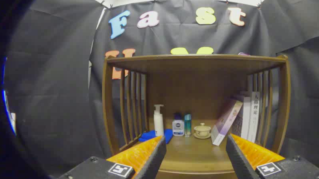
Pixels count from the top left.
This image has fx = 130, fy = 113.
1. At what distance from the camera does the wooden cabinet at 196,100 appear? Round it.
65 cm
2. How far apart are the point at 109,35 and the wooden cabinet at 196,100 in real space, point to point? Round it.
117 cm
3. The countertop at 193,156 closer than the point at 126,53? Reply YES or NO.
YES
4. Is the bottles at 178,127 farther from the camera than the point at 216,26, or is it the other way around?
the point at 216,26
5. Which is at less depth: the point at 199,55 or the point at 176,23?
the point at 199,55
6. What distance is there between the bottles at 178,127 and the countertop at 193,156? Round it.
23 cm
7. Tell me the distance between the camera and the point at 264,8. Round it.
72 cm
